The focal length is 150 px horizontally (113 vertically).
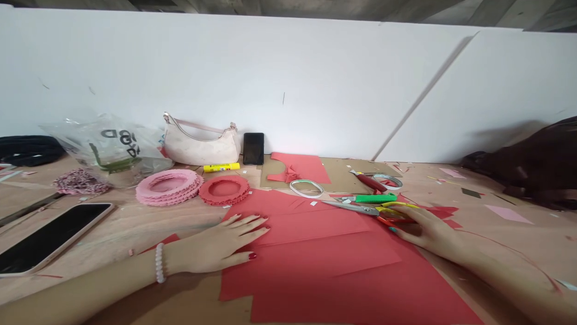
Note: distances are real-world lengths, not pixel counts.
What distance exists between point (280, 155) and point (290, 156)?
4.4 centimetres

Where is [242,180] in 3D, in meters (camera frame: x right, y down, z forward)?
(-0.134, 0.070, 0.407)

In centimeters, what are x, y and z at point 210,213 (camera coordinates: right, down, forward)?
(-17.6, 15.2, 30.8)

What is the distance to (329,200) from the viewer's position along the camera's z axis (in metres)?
0.40

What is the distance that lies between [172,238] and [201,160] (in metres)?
0.30

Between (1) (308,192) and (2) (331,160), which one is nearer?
(1) (308,192)

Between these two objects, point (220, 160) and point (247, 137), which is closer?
point (220, 160)

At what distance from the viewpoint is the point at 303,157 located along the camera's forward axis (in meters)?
0.61

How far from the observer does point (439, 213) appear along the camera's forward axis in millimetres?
410

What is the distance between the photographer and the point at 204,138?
20.23 inches

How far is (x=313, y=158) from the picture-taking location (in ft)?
2.00

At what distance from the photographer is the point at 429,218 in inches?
12.45

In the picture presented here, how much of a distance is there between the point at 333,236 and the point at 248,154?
404 millimetres

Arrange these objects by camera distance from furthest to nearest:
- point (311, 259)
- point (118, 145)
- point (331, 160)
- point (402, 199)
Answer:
point (331, 160)
point (402, 199)
point (118, 145)
point (311, 259)

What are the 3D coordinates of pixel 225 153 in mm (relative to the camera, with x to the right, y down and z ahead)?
(-209, -39, 454)

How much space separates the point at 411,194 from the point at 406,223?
0.17 m

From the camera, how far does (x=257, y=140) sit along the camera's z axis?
53.1 cm

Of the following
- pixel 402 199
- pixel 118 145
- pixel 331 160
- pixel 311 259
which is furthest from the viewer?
pixel 331 160

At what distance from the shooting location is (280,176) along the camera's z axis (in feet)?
1.51

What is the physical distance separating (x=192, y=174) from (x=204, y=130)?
0.24 meters

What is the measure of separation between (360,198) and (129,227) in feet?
1.76

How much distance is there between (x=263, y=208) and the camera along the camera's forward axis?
344 mm

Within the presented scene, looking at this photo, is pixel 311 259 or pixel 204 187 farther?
pixel 204 187
